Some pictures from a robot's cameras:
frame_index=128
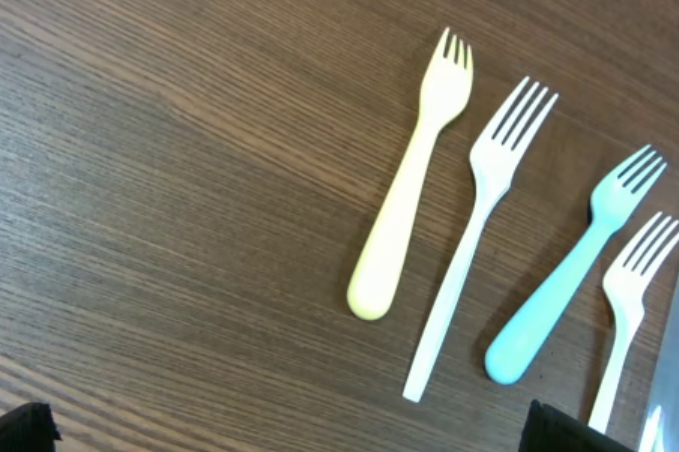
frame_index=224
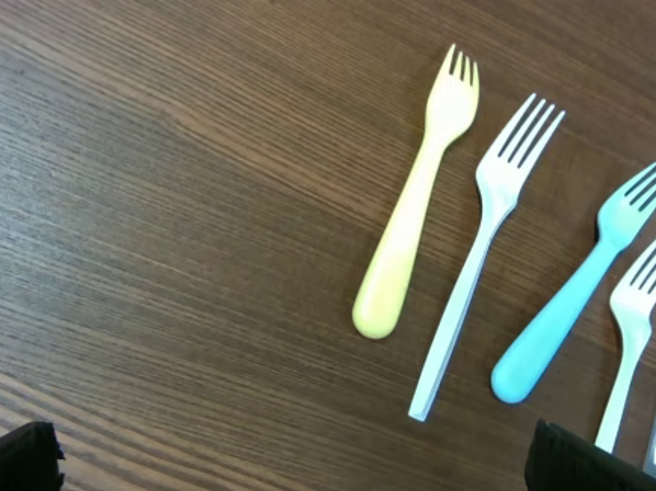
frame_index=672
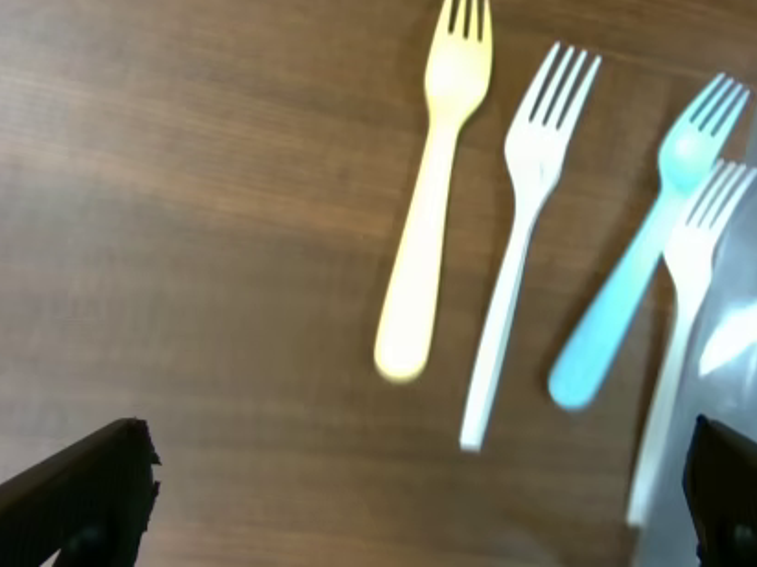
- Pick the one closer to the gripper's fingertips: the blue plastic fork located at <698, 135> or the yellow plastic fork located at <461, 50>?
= yellow plastic fork
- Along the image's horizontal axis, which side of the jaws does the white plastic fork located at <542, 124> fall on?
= right
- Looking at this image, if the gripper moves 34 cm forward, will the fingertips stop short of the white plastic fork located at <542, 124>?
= no
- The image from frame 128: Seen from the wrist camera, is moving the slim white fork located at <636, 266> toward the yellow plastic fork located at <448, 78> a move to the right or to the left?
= left
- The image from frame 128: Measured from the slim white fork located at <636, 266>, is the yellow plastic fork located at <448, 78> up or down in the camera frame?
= up
